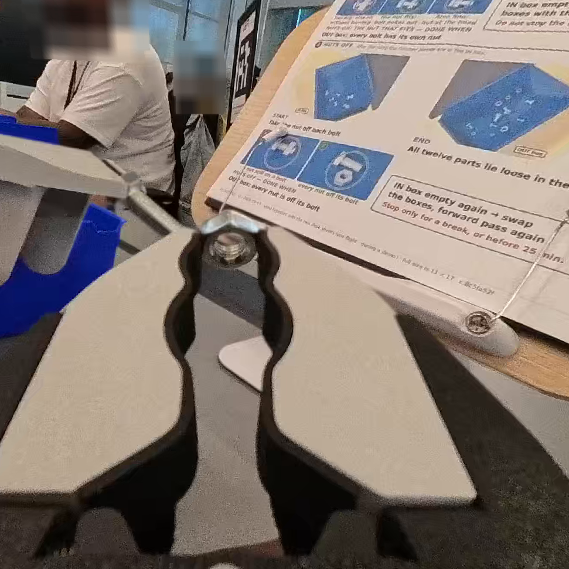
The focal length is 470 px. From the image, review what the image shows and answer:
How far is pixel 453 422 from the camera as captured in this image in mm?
77

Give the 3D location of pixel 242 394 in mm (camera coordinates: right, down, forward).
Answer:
(-38, 87, 379)

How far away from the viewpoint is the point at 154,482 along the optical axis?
0.069 meters

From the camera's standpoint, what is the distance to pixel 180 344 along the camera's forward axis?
0.098m

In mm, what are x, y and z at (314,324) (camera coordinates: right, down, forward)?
(5, 7, 93)

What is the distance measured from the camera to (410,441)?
73 millimetres

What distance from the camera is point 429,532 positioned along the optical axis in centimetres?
6.2

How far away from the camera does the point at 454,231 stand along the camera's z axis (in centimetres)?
28.4

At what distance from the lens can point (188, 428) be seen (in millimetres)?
72

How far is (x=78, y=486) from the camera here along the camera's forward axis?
2.41 inches

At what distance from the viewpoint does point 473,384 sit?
0.276 feet

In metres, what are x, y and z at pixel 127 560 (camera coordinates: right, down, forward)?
(-0.018, 0.030, 0.051)
